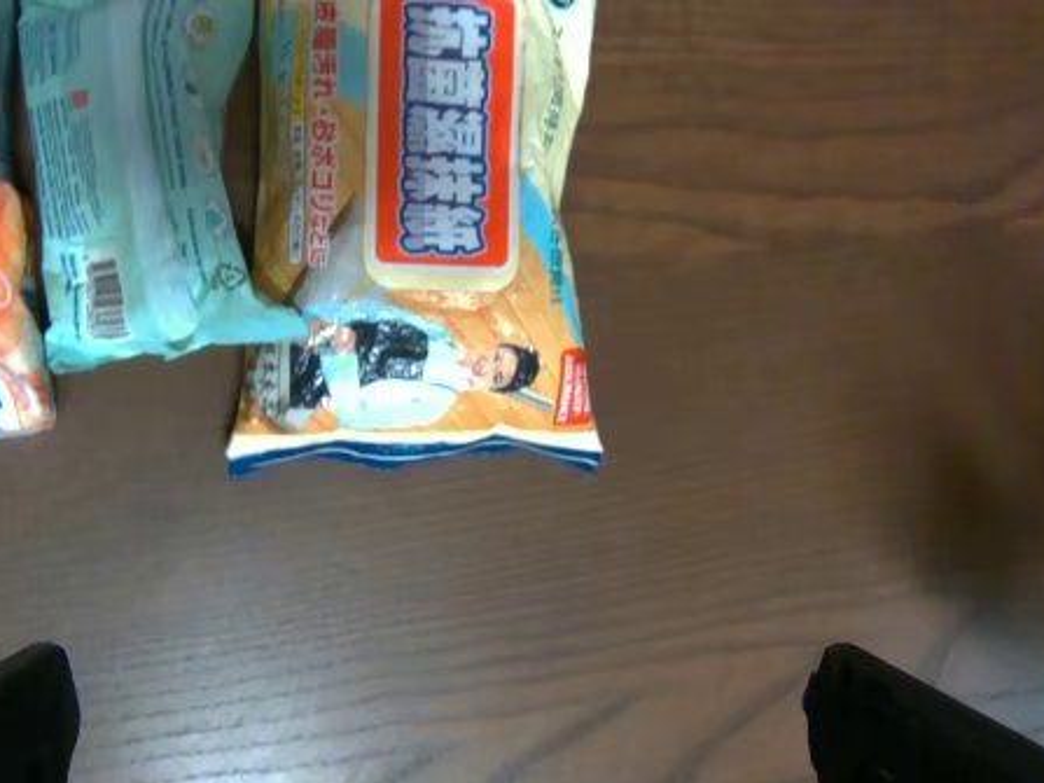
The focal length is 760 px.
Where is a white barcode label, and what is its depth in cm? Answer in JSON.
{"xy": [106, 288], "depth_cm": 22.8}
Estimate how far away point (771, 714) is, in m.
0.33
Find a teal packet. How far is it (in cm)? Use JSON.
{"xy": [131, 61], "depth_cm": 21.5}
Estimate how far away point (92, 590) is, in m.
0.26
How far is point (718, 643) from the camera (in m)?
0.32
